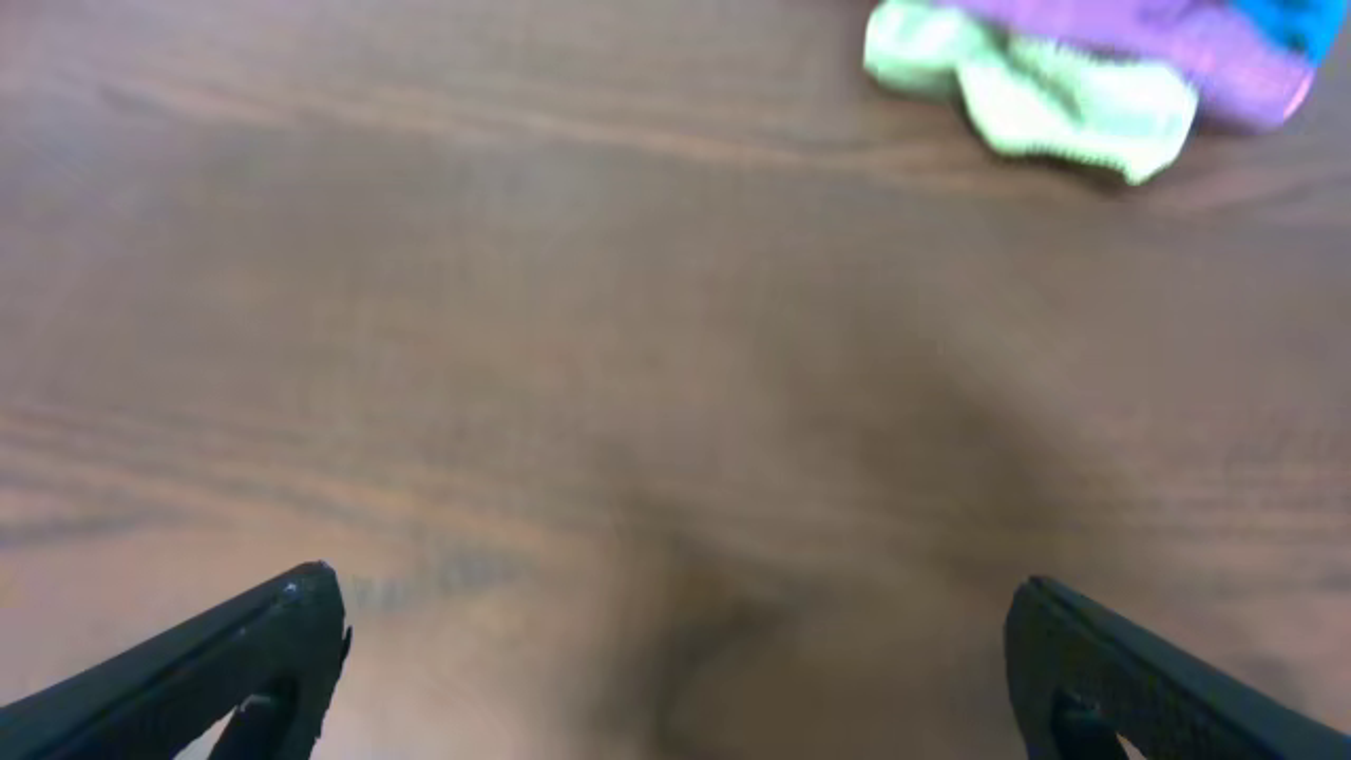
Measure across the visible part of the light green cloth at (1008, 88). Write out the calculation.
True size ~ 13.4 cm
Endpoints: (865, 51), (1188, 136)
Apparent size = sqrt((1188 - 865)**2 + (136 - 51)**2) = 334 px
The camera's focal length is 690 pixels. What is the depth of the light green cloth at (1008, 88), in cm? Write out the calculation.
Distance from the camera = focal length * true size / apparent size = 690 * 13.4 / 334 = 27.7 cm
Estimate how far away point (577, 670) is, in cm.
18.2
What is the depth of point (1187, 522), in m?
0.208
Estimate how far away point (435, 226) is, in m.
0.267
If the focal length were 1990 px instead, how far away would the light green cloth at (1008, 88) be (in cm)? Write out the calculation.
Distance from the camera = focal length * true size / apparent size = 1990 * 13.4 / 334 = 79.8 cm
